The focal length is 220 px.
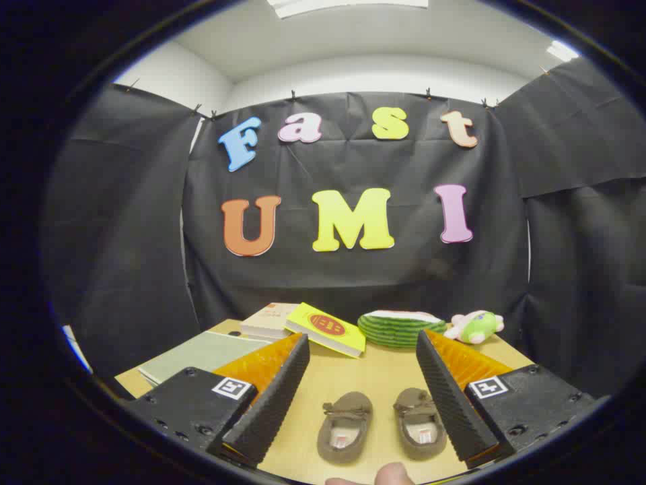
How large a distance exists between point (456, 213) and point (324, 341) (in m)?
0.824

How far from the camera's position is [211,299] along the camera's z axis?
3.570 feet

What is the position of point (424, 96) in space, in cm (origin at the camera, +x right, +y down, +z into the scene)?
(51.6, -97.8, 89.8)

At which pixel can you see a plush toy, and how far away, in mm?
(476,326), 509 mm

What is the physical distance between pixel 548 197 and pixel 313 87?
4.812 feet

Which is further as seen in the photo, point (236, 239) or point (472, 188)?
point (236, 239)

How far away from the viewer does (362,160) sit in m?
0.967

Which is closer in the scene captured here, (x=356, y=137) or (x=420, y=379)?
(x=420, y=379)

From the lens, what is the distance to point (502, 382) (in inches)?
1.85

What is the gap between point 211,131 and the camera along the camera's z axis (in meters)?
1.157

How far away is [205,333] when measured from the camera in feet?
1.454

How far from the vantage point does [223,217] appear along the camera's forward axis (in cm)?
112.3

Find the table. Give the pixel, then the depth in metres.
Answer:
(383, 377), 0.455 metres

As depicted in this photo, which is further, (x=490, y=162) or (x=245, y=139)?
(x=245, y=139)

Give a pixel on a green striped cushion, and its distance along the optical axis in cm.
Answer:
[400, 328], 59.7 cm

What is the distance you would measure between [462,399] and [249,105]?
64.67 inches

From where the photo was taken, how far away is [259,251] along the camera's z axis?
3.433 feet

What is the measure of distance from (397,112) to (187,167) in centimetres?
127.3

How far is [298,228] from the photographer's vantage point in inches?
39.94

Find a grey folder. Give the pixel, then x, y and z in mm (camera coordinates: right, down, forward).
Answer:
[204, 353], at (-311, 303, 424)

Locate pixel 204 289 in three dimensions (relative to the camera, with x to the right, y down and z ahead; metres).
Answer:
(-0.683, 0.289, 1.093)
